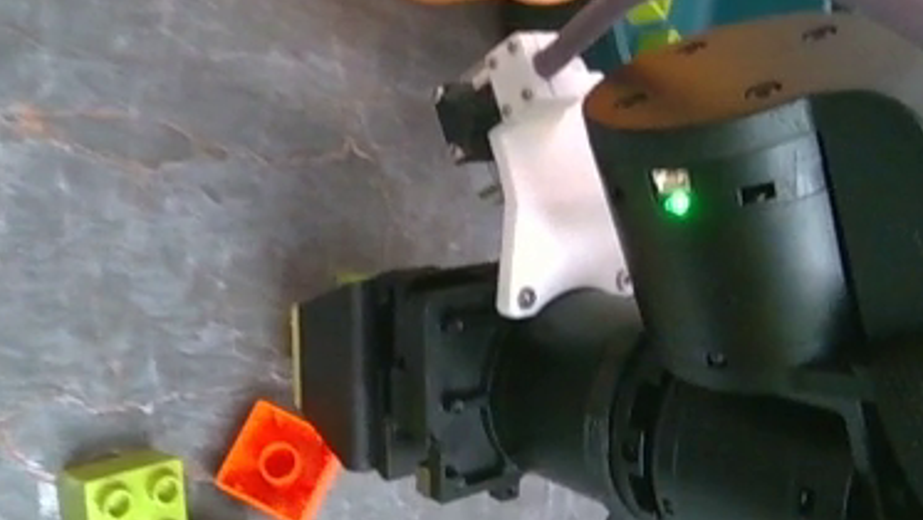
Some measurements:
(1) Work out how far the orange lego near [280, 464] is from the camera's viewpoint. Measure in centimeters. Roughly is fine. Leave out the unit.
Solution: 32
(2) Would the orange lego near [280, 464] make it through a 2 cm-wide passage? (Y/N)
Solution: N.
